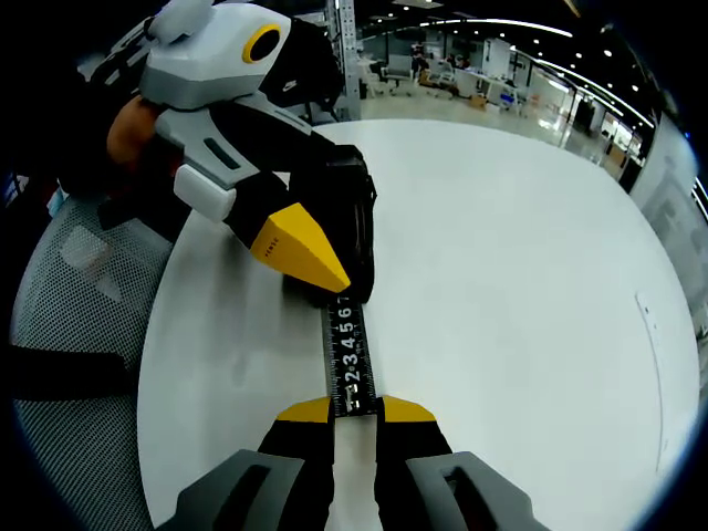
Operator: How far back from the lens is pixel [362, 437]? Round it. Answer in a sentence.
Robot: That's 12 centimeters.
Operator: i need the depth for pixel [248, 412]
Round it. Answer in a sentence.
Robot: It's 12 centimeters away.
Operator: Can you estimate how far pixel [412, 277] is from pixel [248, 412]? Round it. Answer in a sentence.
Robot: I get 15 centimeters.
Operator: How far back from the lens is pixel [357, 342]? Round it. Tell me briefly.
Robot: Roughly 12 centimeters.
